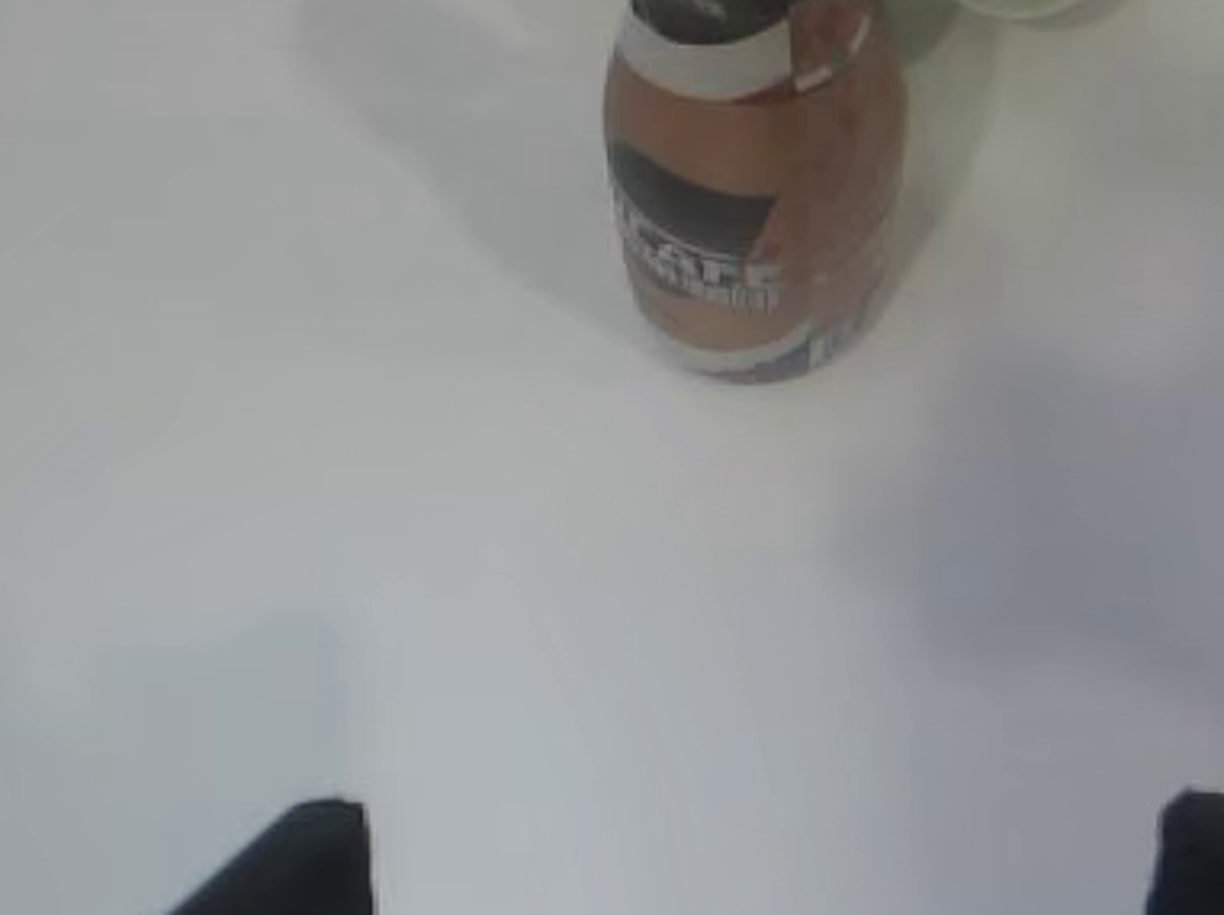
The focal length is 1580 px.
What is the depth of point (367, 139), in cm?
37.9
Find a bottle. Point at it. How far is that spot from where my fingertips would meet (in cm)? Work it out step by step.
Where the fingertips would meet: at (760, 909), depth ≈ 12.0 cm
Bottle: at (753, 72), depth ≈ 25.2 cm
Forward = object depth - fingertip depth = 25.2 - 12.0 = 13.2 cm
Right of the fingertips ≈ 0.1 cm
Down from the fingertips ≈ -9.9 cm
Straight-line distance = √(forward² + right² + down²) = √(13.2² + 0.1² + (-9.9)²) = 16.5 cm
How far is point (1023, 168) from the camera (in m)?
0.37
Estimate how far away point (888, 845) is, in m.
0.33
